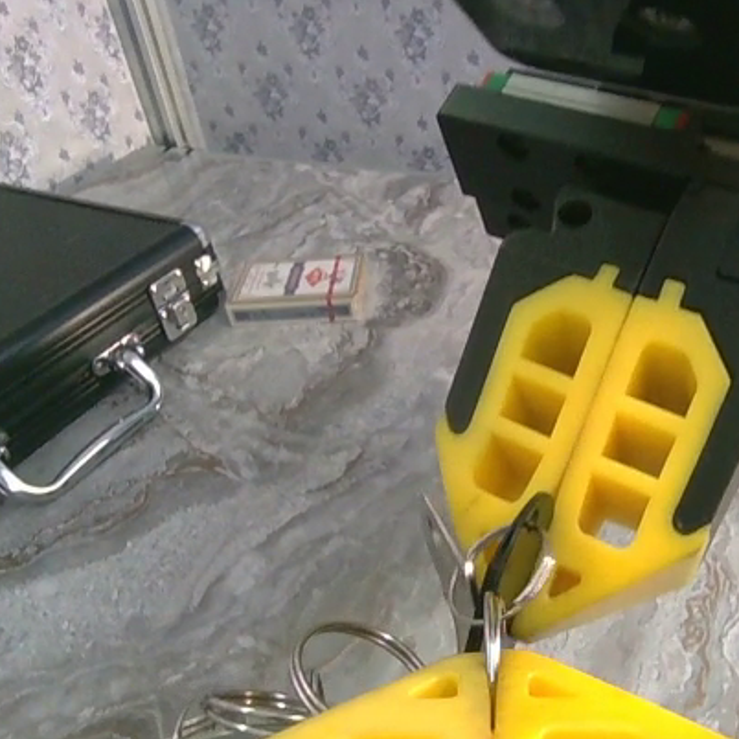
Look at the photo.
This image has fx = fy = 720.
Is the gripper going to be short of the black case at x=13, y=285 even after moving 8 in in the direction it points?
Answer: Yep
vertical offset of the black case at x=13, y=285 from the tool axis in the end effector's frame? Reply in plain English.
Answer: It's 1.3 in down in the gripper's frame.
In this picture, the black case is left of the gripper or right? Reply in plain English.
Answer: Hmm, left.
